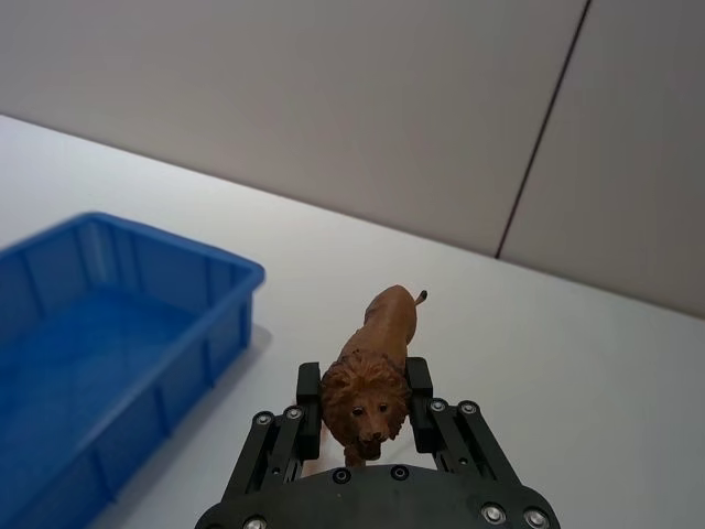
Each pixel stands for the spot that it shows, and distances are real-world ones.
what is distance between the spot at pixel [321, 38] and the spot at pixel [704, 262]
They're about 50.5 centimetres apart.
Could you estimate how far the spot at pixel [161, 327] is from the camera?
36.4 centimetres, roughly.
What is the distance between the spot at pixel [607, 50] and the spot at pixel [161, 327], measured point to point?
approx 48.6 centimetres
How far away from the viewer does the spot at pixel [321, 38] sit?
The camera is 50.0 centimetres from the spot at pixel [321, 38].
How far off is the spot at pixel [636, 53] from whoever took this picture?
It's about 40.8 centimetres away.
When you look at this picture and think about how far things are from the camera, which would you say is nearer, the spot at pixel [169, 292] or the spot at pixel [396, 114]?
The spot at pixel [169, 292], by the look of it.
